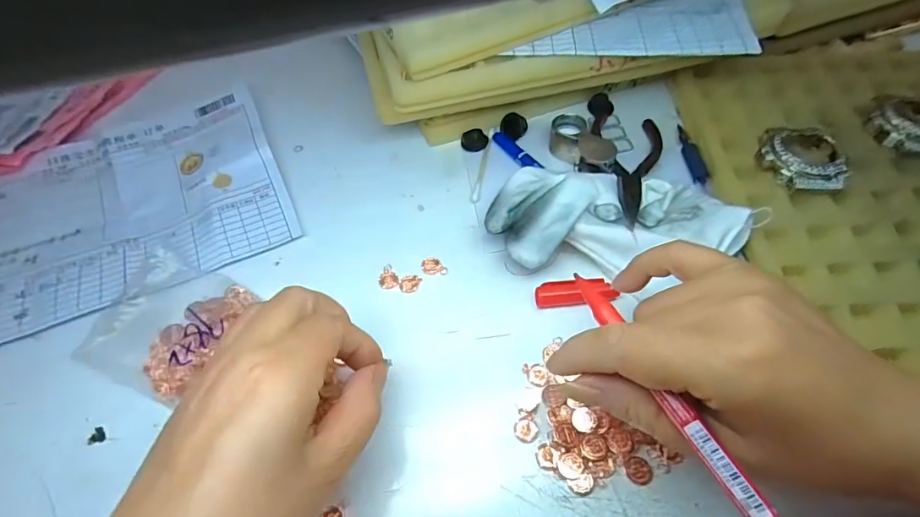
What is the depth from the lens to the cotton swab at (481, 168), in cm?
33.1
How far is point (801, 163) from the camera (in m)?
0.290
